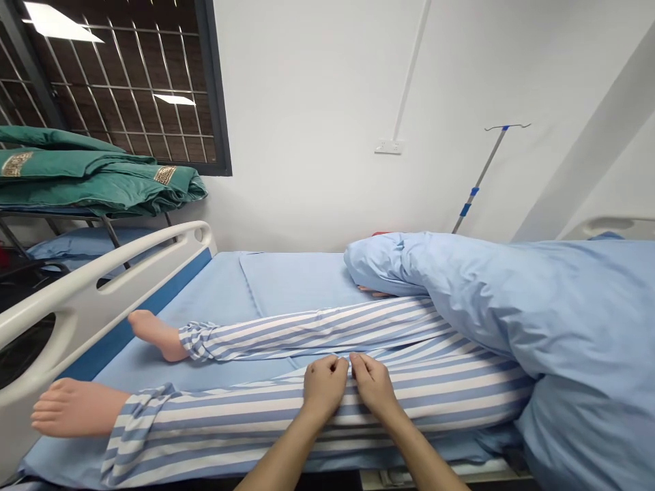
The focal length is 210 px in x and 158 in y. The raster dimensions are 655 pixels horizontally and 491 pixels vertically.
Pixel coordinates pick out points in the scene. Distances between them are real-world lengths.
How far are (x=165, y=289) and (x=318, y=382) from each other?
23.87 inches

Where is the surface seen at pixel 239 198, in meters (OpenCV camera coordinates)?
(-0.581, -0.411, 1.354)

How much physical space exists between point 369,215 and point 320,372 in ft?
4.120

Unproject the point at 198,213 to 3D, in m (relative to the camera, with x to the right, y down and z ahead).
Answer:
(-0.902, -0.293, 1.413)

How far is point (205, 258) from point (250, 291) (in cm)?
34.8

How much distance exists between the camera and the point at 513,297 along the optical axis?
0.392 meters

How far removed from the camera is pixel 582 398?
28.7cm

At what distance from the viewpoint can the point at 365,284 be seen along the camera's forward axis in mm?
821

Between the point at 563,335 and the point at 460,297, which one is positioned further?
the point at 460,297

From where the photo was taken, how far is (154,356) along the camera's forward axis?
0.478m

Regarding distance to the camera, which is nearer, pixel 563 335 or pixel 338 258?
pixel 563 335

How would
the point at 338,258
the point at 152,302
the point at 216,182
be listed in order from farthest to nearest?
the point at 216,182 > the point at 338,258 > the point at 152,302

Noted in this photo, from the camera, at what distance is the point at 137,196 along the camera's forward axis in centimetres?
86.5

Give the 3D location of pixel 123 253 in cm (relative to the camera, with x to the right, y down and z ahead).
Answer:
(-50.8, 2.7, 48.8)

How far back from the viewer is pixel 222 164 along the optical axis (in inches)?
48.54

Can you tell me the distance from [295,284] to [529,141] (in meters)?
1.495

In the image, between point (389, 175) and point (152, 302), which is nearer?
point (152, 302)

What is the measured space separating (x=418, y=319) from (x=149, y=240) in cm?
81.3

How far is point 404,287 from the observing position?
0.685 meters

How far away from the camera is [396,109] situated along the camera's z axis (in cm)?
119.4

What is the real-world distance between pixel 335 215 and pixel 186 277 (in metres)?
0.964

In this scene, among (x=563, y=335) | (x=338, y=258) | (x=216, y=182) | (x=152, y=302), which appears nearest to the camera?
(x=563, y=335)

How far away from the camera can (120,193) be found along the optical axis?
0.788 metres
